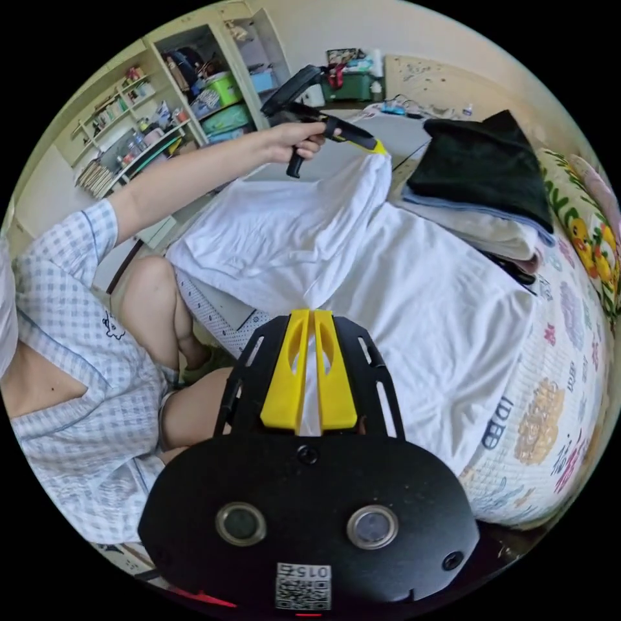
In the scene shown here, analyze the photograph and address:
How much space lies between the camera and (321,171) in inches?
19.72
